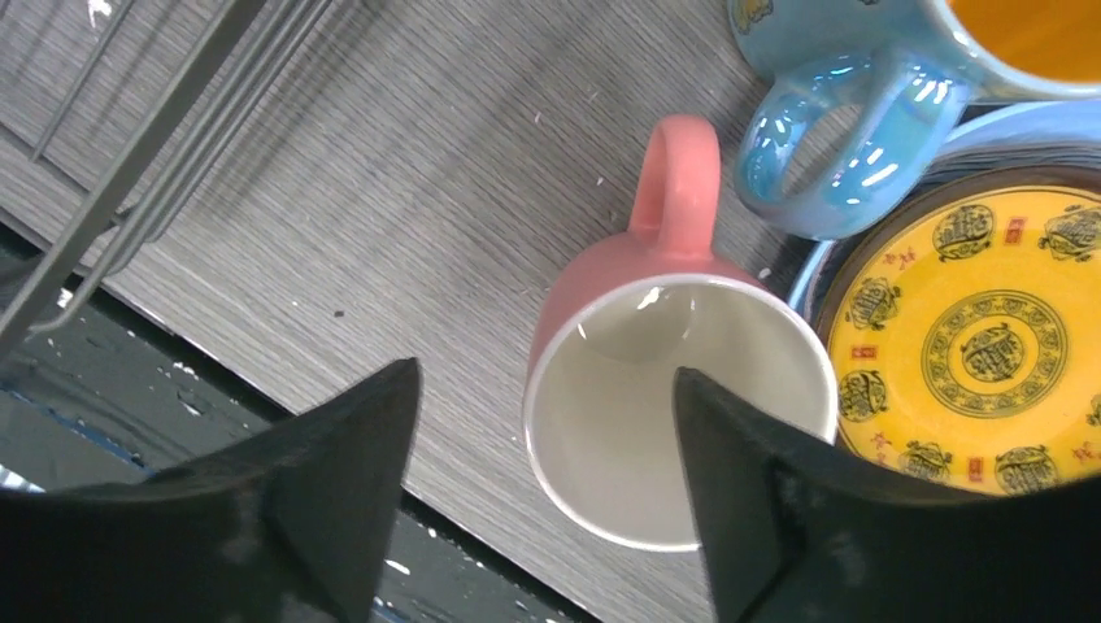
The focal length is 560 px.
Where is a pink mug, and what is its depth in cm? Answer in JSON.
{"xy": [655, 308], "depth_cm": 24.2}
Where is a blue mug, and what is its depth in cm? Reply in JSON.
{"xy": [880, 55], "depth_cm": 12.4}
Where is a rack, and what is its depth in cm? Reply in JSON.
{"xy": [181, 171], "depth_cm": 22.5}
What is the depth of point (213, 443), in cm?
26.7
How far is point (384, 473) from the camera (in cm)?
12.2
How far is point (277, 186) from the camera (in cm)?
22.7
